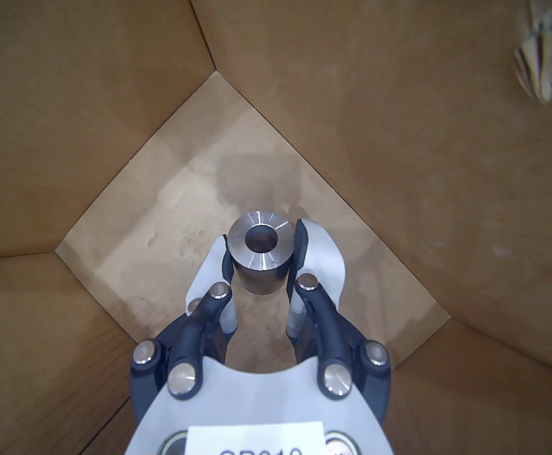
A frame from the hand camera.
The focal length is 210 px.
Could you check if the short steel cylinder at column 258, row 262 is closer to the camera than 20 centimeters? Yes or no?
Yes

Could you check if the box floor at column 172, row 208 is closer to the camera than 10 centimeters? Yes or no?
No

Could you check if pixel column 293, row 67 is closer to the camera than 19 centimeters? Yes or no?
Yes

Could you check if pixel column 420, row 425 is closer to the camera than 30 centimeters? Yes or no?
Yes

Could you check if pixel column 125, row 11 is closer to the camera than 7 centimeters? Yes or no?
No

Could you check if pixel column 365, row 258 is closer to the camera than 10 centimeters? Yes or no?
No

